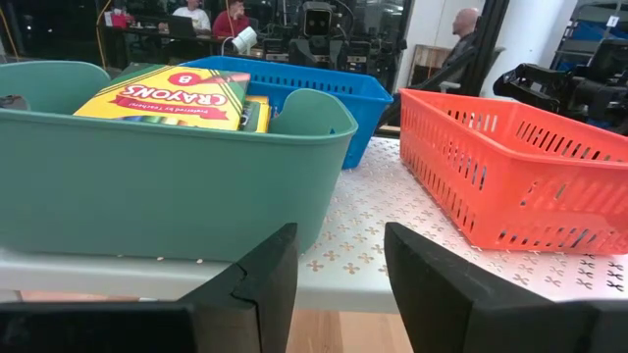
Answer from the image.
How far ahead, along the approach direction, is the orange bin located at (520, 170) from the gripper fingers? Roughly is fine.
Answer: 2 inches
What's the distance between the gripper's fingertips and the green bin located at (121, 187)? Roughly is fine.
Answer: 4 inches
You're looking through the wrist camera. How would you move to aim straight at the orange bin located at (520, 170)? Roughly is fine.
Answer: 4 inches right / 0 inches up
